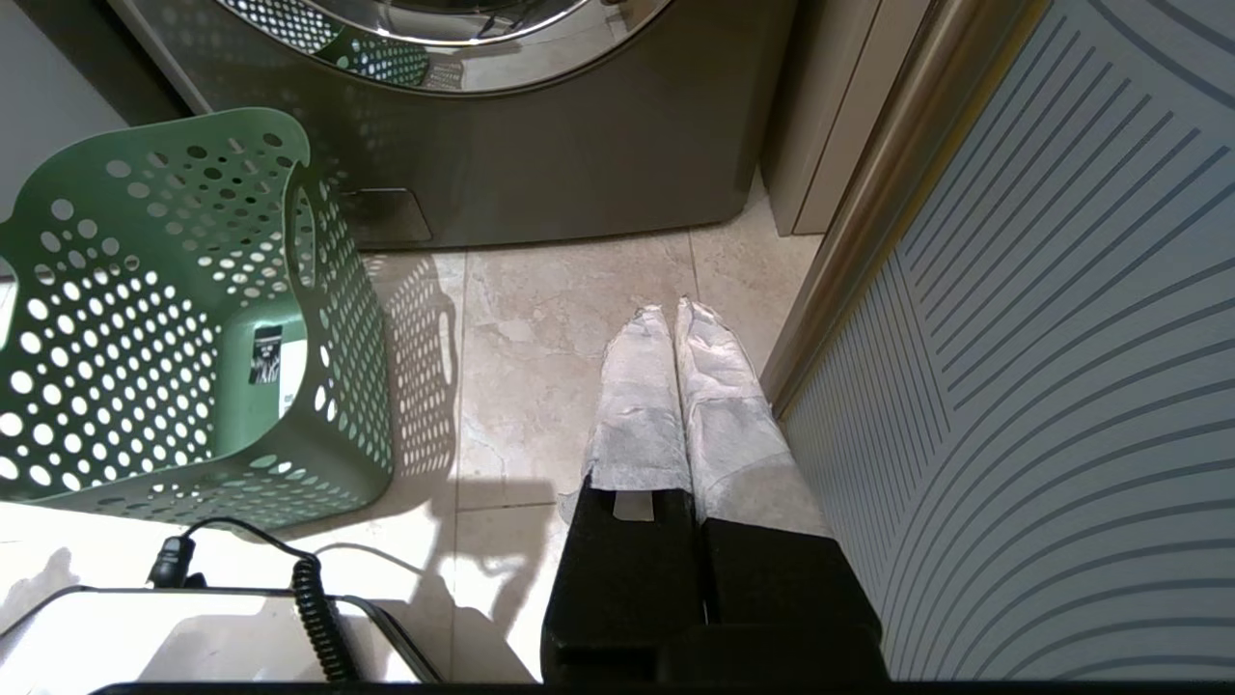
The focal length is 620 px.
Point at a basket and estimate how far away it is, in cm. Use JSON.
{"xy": [145, 289], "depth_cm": 71.2}
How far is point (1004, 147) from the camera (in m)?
0.278
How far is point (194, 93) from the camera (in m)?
0.669
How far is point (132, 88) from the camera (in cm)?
68.3
